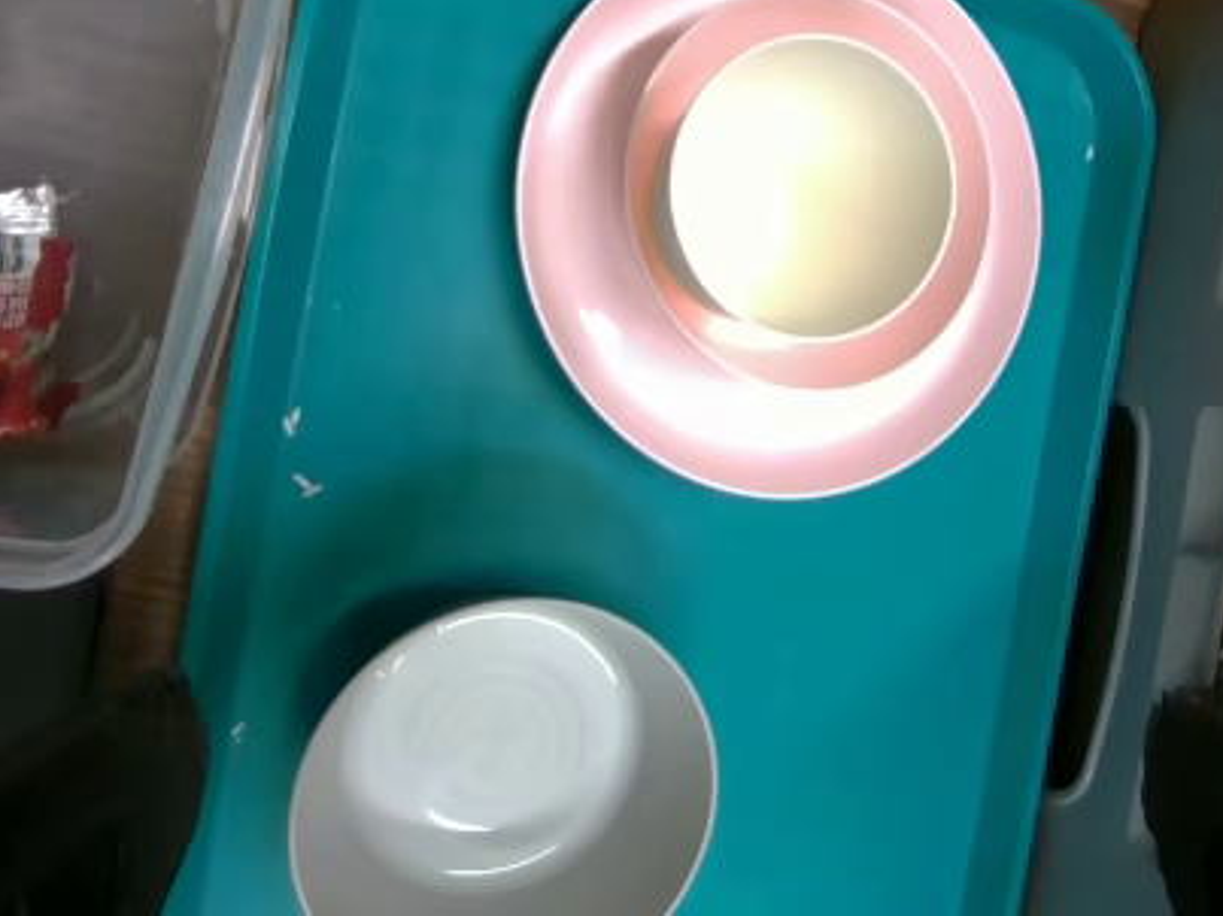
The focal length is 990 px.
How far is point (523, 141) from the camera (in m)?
0.291
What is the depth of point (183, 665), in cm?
28.1
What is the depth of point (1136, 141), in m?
0.371
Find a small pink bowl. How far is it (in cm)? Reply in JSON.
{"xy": [802, 10], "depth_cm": 28.8}
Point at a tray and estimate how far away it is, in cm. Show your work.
Location: (854, 611)
Edges: (239, 347), (1088, 495)
Span in pixels = sqrt((1088 - 239)^2 + (495 - 347)^2) = 862 px
Physical span: about 30.1 cm
Depth = focal length * physical span / span in pixels = 990 * 30.1 / 862 = 34.6 cm
